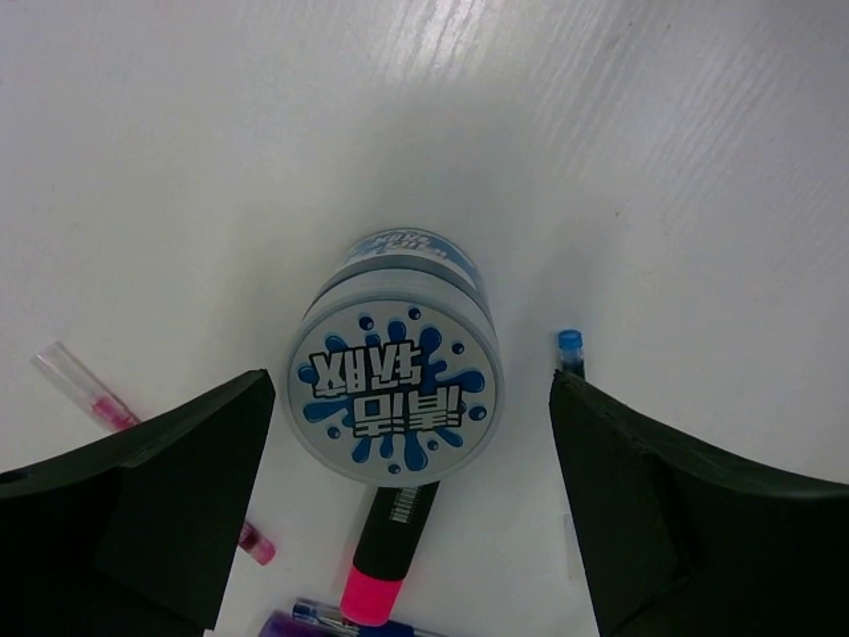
Input: Which half of the photo could you skip when looking for the red pen near (94, 397), left or right?
Output: right
Input: If one person said the red pen near (94, 397) is left of the pink highlighter near (385, 559) and another said the pink highlighter near (385, 559) is left of the red pen near (94, 397), which claim would be right, the second claim or the first claim?
Output: the first claim
